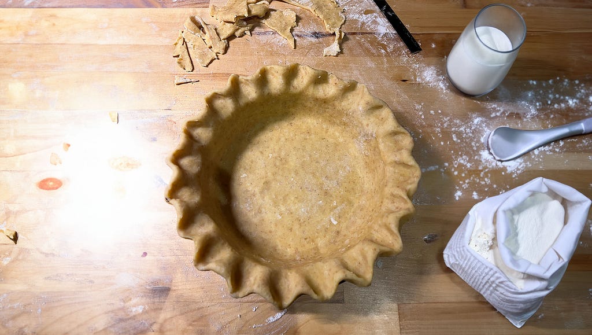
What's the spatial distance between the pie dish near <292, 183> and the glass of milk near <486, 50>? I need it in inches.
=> 9.3
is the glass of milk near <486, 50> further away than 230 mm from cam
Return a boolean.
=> True
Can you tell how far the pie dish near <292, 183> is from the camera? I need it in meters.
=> 0.499
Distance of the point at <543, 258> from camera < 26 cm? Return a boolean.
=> False
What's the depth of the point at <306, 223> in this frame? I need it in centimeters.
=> 48.5
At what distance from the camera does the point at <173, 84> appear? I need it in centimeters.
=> 56.5
